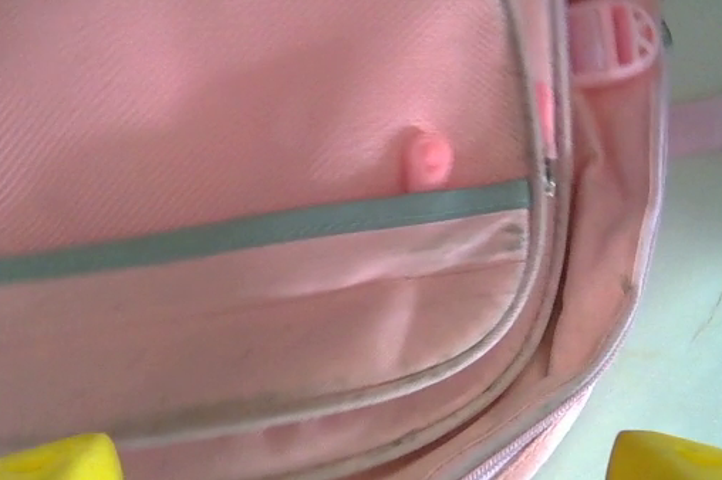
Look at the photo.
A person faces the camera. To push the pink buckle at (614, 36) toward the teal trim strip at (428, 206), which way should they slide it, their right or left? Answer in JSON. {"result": "right"}
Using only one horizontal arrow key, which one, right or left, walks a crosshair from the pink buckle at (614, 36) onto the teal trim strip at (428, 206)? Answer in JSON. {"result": "left"}
